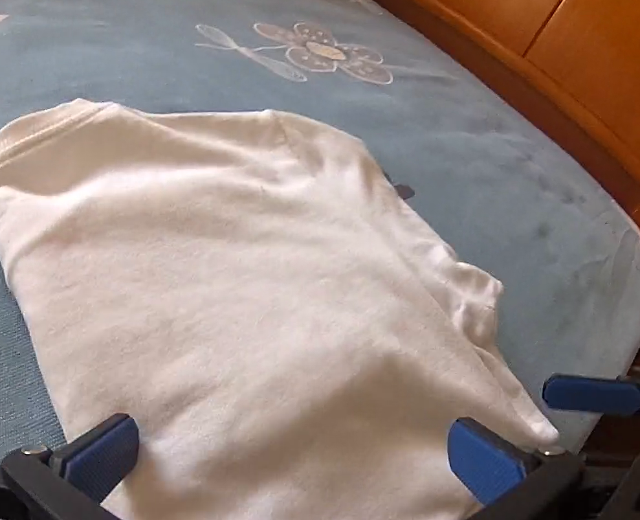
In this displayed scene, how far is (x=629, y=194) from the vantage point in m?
0.590

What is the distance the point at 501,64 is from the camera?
0.679 meters

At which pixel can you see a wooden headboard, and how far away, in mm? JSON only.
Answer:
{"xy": [591, 19], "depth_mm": 574}

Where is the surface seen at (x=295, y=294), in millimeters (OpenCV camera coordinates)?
(-10, 14, 202)

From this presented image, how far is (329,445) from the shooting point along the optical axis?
0.547 feet

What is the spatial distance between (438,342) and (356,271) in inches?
1.96

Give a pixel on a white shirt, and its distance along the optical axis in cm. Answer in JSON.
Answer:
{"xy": [235, 285], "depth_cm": 19.3}

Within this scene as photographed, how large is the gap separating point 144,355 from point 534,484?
129mm

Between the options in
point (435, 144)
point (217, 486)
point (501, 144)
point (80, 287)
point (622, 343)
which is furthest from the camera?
point (501, 144)

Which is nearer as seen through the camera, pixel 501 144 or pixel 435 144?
pixel 435 144

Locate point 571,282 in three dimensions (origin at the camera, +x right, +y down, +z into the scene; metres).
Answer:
(0.216, 0.014, 0.374)

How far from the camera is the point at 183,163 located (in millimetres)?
231

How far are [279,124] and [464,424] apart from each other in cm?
20.6

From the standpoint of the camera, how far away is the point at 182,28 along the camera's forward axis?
1.368 ft

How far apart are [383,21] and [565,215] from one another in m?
0.455

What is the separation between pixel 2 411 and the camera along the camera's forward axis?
0.465 ft

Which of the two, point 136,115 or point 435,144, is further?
point 435,144

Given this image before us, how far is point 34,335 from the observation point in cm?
14.6

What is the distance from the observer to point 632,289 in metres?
0.437
